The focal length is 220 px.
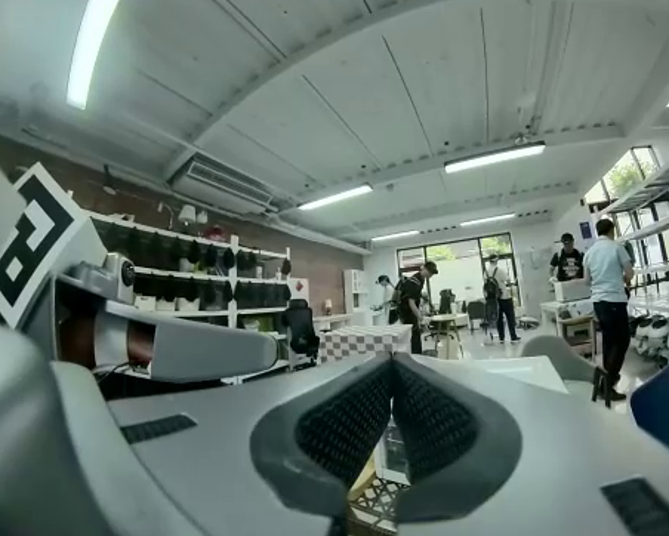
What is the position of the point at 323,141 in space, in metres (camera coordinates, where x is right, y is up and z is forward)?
(-0.187, 1.491, 2.441)

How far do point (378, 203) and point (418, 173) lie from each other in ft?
5.032

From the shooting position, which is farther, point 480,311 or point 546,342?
point 480,311

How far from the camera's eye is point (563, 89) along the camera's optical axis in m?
1.027

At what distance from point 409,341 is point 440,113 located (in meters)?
2.523

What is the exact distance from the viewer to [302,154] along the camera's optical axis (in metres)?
2.709

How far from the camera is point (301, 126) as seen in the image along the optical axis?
2.204m

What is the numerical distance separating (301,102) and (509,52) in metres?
1.964

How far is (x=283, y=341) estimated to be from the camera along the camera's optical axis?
3.729 meters

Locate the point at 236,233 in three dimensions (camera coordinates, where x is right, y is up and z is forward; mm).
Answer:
(-1690, 559, 3783)

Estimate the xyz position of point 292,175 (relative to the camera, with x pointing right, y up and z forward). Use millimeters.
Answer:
(-665, 1348, 3193)

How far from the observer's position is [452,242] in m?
4.524

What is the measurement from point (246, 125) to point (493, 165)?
11.176ft

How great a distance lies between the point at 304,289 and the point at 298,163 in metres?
2.167

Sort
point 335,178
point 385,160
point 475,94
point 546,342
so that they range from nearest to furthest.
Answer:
point 546,342 < point 475,94 < point 385,160 < point 335,178

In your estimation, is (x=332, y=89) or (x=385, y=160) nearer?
(x=332, y=89)

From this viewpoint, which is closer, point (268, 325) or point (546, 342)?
point (546, 342)

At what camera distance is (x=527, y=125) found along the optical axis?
1646 millimetres

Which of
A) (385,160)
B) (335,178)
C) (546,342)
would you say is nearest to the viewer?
(546,342)

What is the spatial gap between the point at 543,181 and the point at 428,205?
2374mm

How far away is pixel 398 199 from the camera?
156.71 inches

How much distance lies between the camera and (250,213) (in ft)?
12.937

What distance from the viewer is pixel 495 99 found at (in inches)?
57.73
